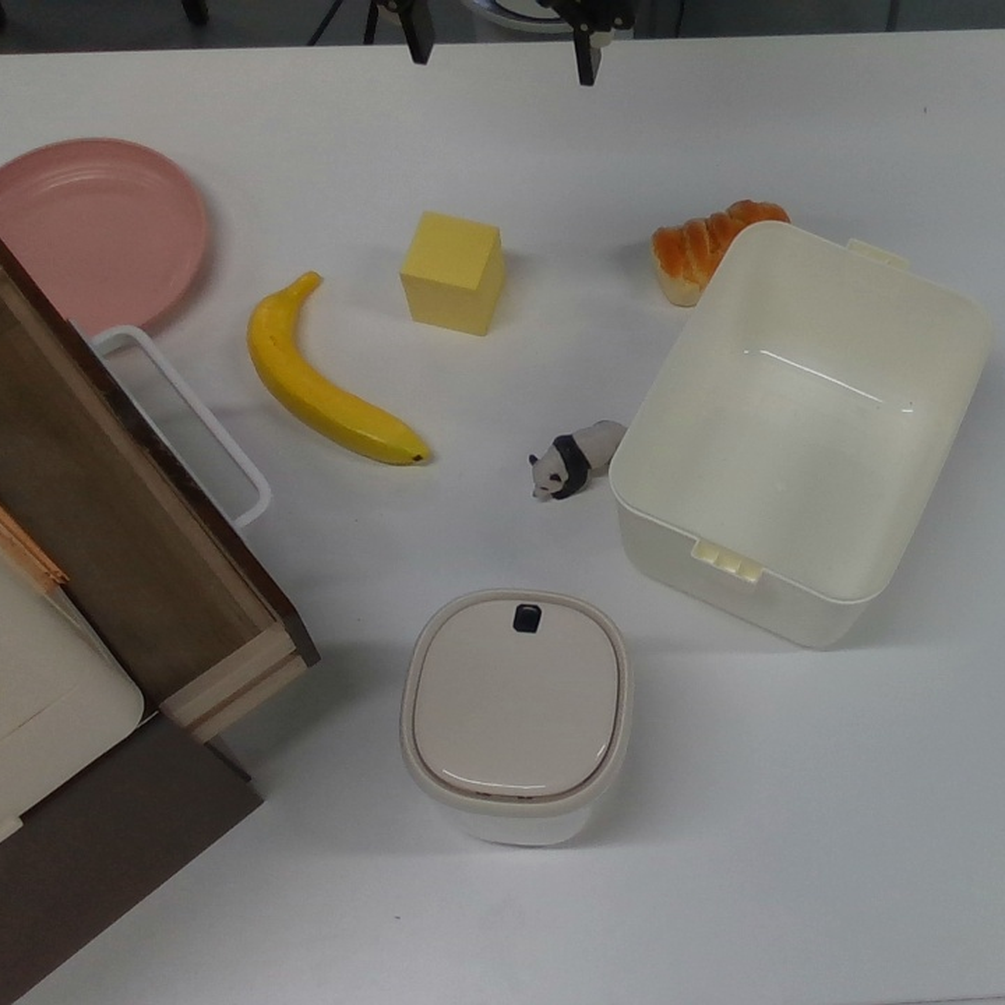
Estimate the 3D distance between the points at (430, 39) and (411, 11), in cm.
3.2
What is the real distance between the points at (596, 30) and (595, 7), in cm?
1.4
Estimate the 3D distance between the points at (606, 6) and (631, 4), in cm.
1.6
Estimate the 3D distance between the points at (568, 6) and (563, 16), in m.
0.007
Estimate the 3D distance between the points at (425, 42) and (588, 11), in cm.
10.2
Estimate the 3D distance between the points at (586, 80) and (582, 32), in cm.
3.5
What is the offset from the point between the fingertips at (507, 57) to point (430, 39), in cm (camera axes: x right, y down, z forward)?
-4.2, -1.1, 0.2
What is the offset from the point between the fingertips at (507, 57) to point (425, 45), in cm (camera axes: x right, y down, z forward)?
-4.3, -0.5, -0.6
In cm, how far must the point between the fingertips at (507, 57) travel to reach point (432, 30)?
4.4
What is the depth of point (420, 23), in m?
0.654
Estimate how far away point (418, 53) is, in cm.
66.7
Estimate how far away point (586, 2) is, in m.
0.620
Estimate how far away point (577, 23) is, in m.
0.619
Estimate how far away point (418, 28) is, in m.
0.653
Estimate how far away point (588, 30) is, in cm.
62.2
